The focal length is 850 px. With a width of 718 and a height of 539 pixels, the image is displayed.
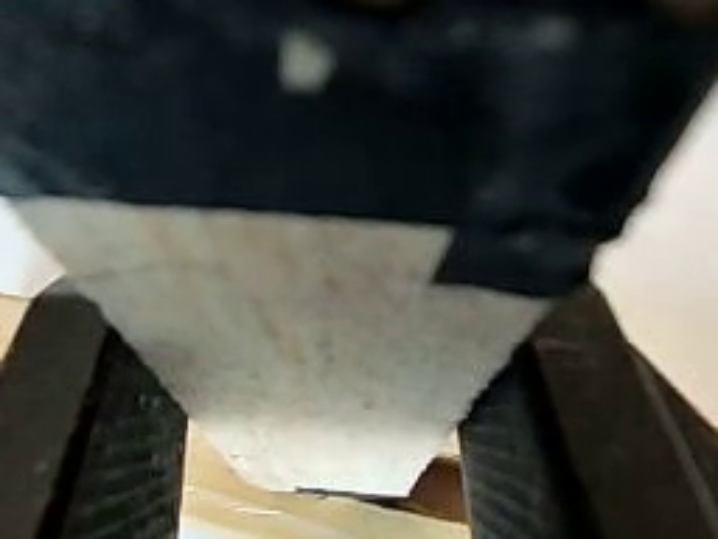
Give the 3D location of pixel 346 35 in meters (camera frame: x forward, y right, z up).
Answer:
(0.033, 0.000, 0.009)

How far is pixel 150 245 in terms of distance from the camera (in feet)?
0.174

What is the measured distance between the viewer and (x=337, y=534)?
0.147 meters

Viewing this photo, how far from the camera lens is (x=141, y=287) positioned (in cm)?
5.8

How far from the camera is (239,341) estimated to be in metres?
0.065

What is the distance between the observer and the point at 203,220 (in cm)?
5.0

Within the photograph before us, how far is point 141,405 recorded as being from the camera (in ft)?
0.238

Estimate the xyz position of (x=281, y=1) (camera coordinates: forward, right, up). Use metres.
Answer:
(0.032, -0.003, 0.010)

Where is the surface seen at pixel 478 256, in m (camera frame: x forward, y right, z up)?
(0.052, 0.007, 0.001)

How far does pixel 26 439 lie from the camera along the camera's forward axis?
62 mm

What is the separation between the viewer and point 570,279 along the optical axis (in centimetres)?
5.5

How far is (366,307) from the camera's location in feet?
0.192
